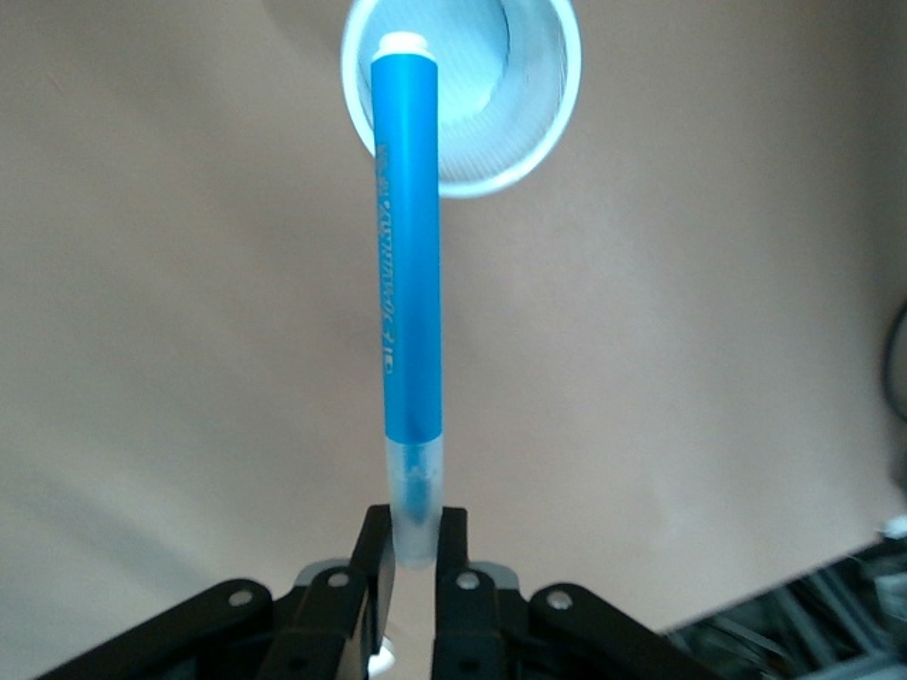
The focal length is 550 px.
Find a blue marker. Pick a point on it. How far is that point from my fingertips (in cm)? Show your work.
Where the fingertips would meet: pixel (421, 541), depth ≈ 16.4 cm
Blue marker: pixel (404, 70), depth ≈ 11.5 cm
Ahead = object depth - fingertip depth = 11.5 - 16.4 = -4.9 cm
Right of the fingertips ≈ 0.0 cm
Down from the fingertips ≈ -11.7 cm
Straight-line distance = √(ahead² + right² + down²) = √((-4.9)² + 0.0² + (-11.7)²) = 12.7 cm
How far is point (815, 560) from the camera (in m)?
0.653
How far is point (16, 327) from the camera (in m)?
0.327
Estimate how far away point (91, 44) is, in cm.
25.5
